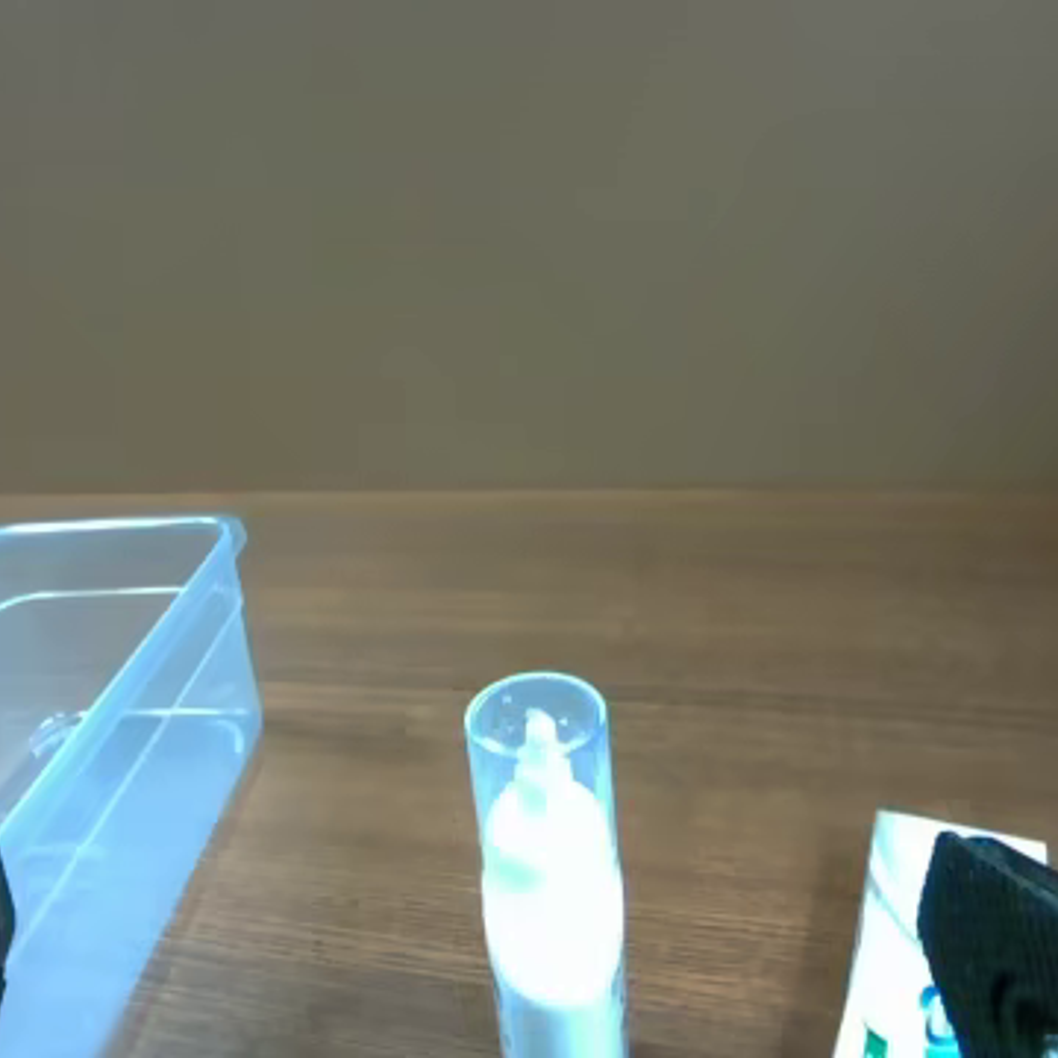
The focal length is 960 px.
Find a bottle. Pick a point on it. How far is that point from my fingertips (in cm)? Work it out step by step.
Where the fingertips would meet: pixel (488, 876), depth ≈ 9.5 cm
Bottle: pixel (536, 715), depth ≈ 19.4 cm
Forward = object depth − fingertip depth = 19.4 − 9.5 = 9.9 cm
Right of the fingertips ≈ 0.9 cm
Down from the fingertips ≈ 0.4 cm
Total distance = √(forward² + right² + down²) = √(9.9² + 0.9² + 0.4²) = 9.9 cm
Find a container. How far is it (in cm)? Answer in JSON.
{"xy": [60, 650], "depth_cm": 42.9}
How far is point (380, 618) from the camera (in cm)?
50.3
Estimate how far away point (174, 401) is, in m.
0.67
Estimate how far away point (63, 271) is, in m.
0.64
